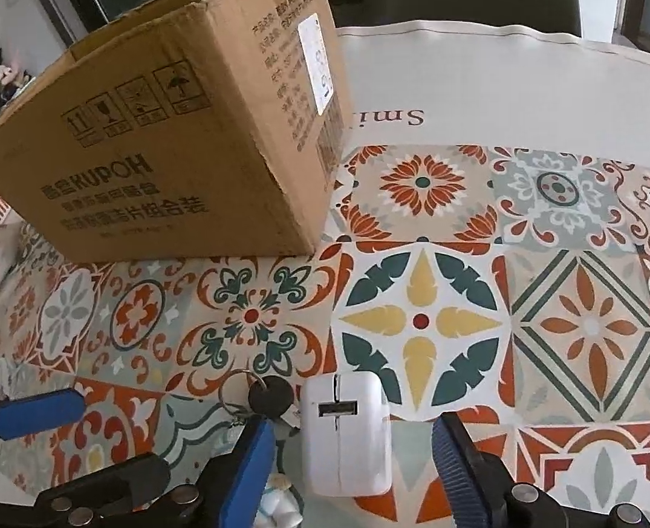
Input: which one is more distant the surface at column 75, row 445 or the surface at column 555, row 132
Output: The surface at column 555, row 132.
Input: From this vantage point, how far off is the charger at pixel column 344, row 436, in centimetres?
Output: Approx. 11.2 cm.
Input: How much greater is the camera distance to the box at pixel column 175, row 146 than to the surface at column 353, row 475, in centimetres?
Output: Approx. 4.7 cm.
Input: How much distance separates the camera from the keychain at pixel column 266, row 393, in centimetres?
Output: Approx. 16.9 cm.
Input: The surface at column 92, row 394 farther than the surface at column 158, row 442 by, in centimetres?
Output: Approx. 3.0 cm.
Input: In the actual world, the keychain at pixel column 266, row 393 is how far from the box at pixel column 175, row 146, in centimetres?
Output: Approx. 12.2 cm.
